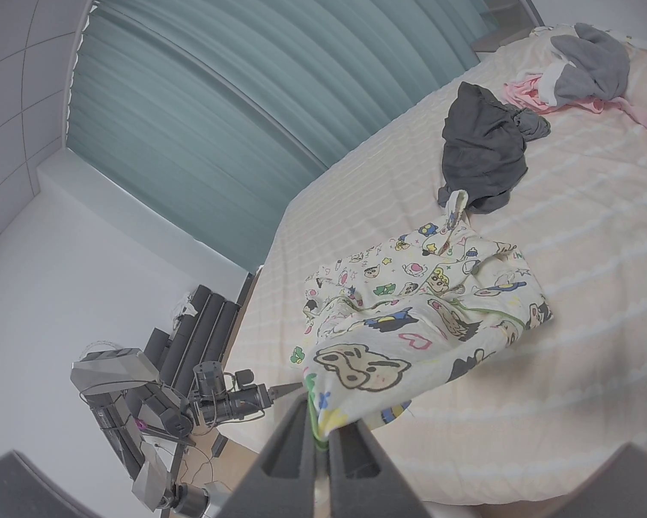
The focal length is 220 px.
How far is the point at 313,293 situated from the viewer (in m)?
0.666

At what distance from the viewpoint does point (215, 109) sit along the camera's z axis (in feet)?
4.507

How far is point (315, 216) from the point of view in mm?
1073

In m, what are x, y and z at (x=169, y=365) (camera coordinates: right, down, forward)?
(-1.441, 0.967, 1.652)

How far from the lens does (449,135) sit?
0.513m

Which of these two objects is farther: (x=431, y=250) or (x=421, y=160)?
(x=421, y=160)

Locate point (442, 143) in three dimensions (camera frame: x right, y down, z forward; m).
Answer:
(0.390, -0.385, 0.641)

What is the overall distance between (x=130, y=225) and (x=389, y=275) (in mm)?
2640

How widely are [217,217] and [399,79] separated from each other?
6.610 feet

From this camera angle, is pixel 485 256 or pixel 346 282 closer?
pixel 485 256

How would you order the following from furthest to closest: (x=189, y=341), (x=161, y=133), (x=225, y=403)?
1. (x=189, y=341)
2. (x=161, y=133)
3. (x=225, y=403)

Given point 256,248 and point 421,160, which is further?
point 256,248

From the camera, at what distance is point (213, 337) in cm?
210.2

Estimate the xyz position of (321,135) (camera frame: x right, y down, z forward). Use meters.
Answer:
(-0.011, -0.884, 1.492)

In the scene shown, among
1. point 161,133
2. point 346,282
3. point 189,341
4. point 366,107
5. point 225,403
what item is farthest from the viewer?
point 189,341

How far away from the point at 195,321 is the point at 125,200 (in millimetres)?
1590

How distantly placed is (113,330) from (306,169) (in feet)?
7.606

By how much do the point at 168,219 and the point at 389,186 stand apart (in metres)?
2.505

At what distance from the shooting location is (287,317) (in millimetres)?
717

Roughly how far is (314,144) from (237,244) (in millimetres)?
1467

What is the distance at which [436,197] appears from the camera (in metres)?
0.522

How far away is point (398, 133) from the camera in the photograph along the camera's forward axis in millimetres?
947

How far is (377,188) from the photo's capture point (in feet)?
2.583
